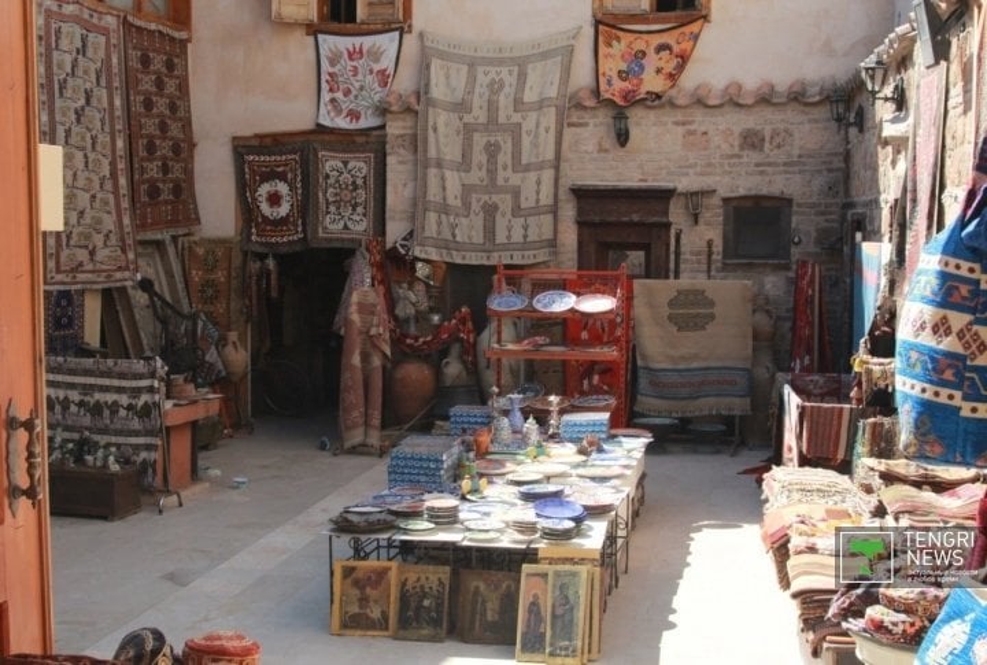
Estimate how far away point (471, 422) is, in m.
10.602
